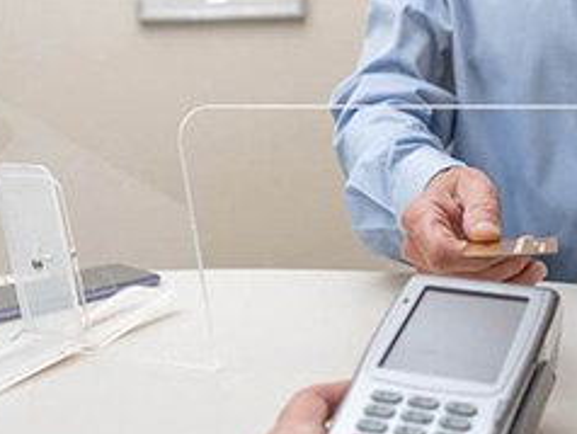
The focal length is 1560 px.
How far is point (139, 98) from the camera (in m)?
1.495
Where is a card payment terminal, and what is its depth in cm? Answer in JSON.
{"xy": [452, 391], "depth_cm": 94.0}
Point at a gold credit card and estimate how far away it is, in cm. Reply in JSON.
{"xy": [512, 248], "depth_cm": 113.1}
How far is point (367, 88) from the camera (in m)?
1.297
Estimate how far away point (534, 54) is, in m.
1.347
